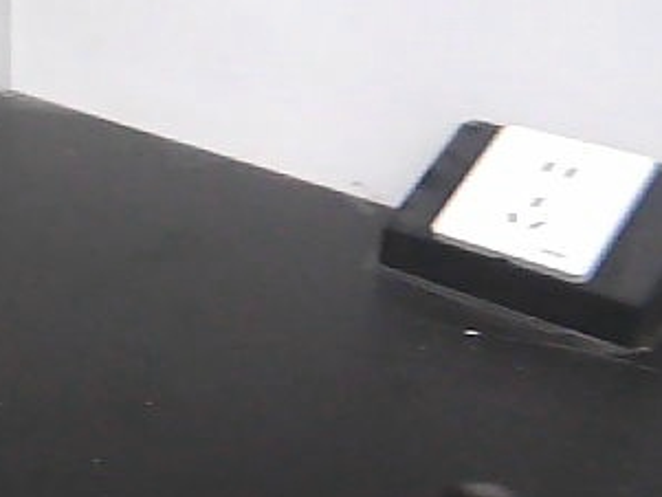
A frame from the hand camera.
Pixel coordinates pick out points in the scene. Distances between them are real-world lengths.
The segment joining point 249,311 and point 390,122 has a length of 20.7 cm.
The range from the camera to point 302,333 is 53.8 cm.
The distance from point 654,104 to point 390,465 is 28.2 cm.
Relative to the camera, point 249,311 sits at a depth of 55.5 cm.
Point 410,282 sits 60.7 cm from the camera.
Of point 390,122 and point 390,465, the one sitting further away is point 390,122.
